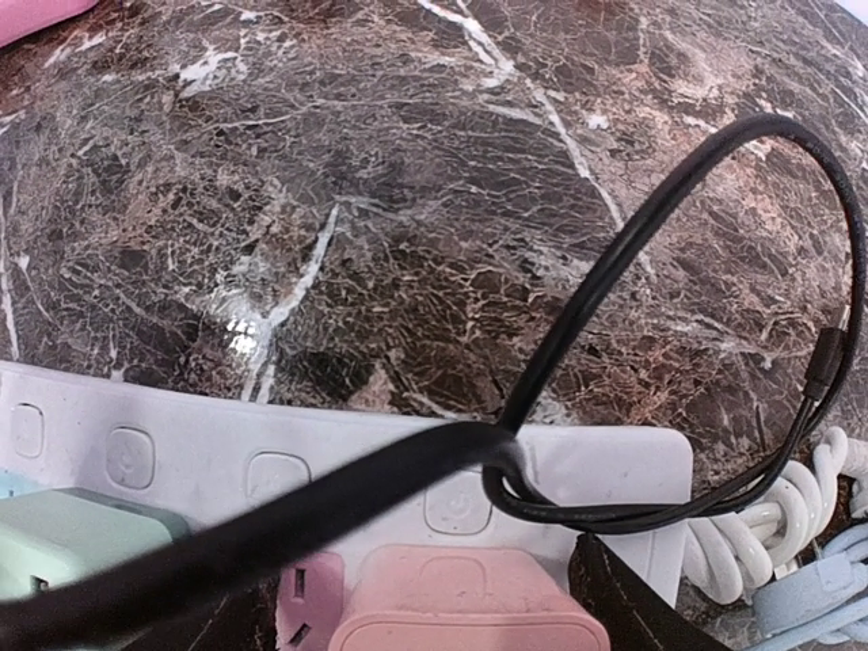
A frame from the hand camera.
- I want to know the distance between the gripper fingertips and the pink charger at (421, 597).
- 3.1 centimeters.
